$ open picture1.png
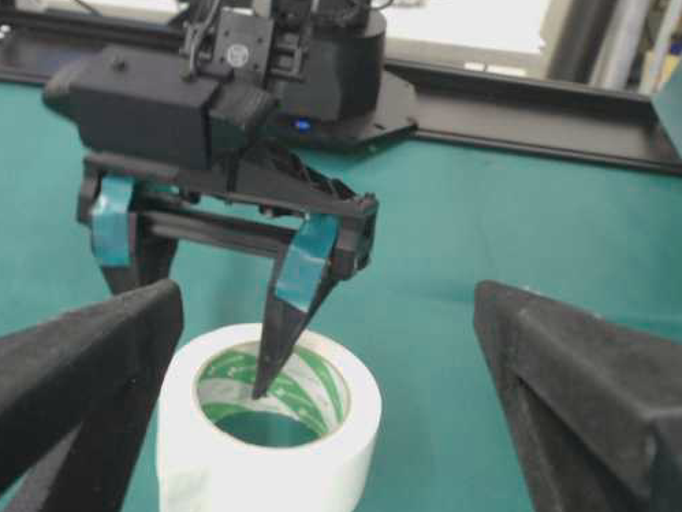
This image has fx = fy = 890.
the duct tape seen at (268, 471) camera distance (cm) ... 38
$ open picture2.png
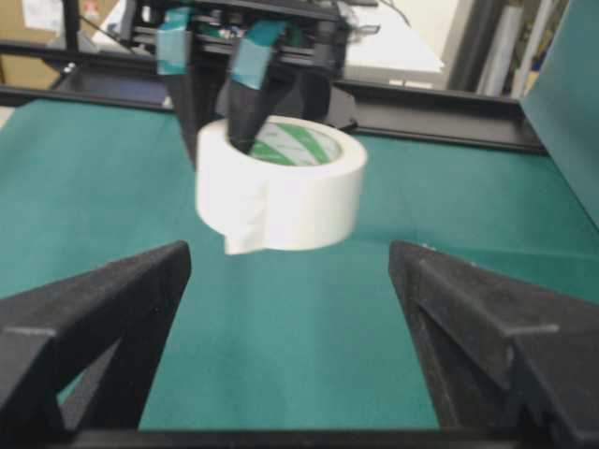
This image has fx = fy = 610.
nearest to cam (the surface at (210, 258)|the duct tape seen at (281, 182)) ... duct tape seen at (281, 182)
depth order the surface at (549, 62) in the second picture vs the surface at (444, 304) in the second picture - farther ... surface at (549, 62) in the second picture
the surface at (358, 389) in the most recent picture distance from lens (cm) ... 44
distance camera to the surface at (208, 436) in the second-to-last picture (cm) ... 39
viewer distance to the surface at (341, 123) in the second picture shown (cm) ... 77
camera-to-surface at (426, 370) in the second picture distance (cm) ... 13
